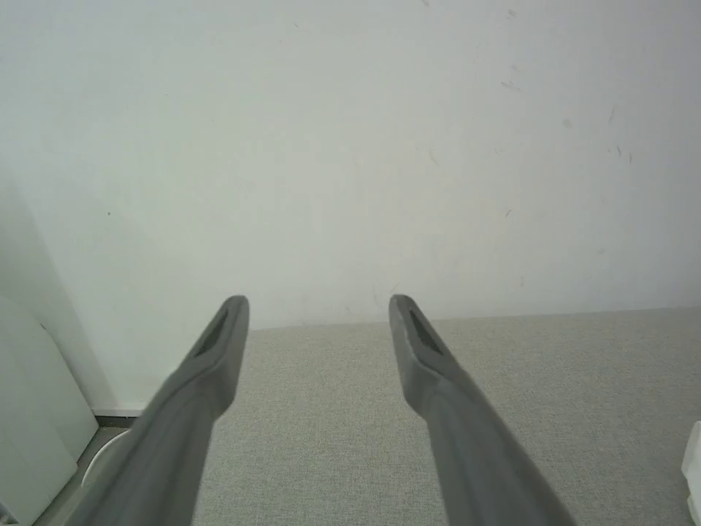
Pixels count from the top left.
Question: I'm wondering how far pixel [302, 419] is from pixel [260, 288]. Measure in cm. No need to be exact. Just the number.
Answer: 39

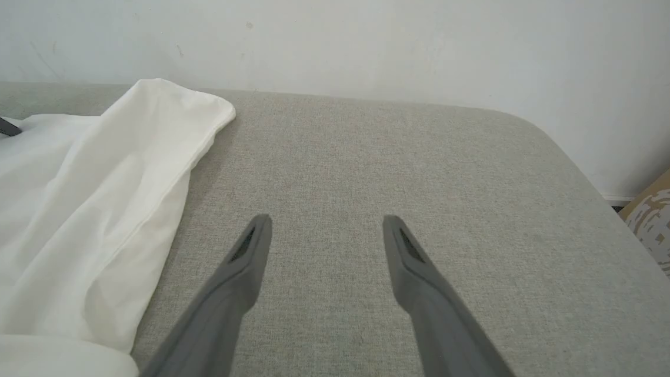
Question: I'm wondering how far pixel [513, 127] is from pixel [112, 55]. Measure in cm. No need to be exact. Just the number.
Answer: 65

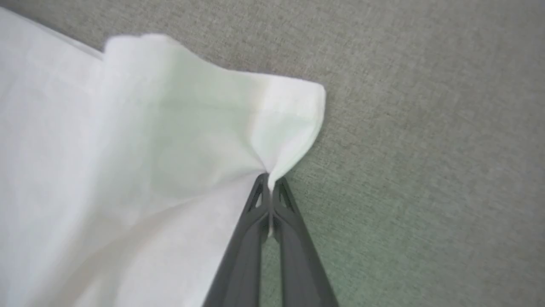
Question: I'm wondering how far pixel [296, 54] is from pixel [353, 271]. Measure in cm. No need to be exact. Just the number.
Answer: 12

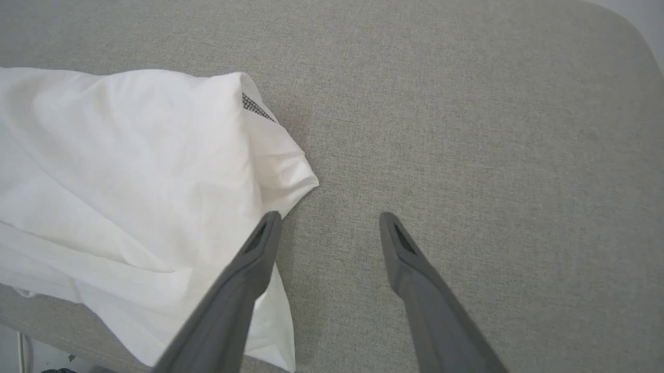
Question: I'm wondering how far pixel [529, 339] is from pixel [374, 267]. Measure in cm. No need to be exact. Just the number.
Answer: 11

